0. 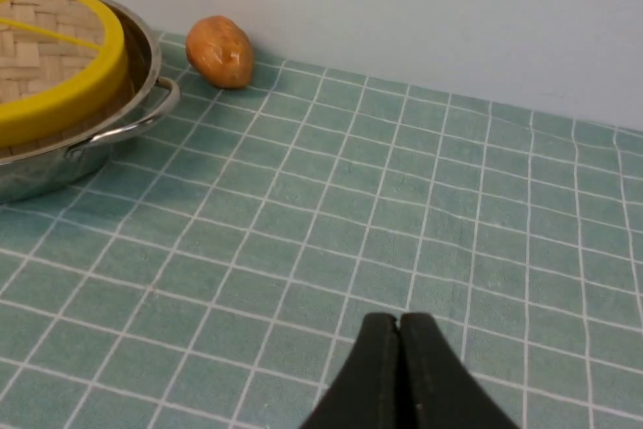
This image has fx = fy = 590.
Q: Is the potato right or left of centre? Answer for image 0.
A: left
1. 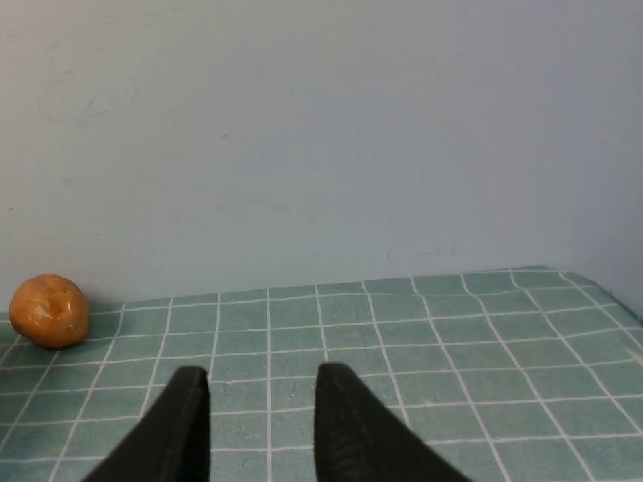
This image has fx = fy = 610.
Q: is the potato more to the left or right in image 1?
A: left
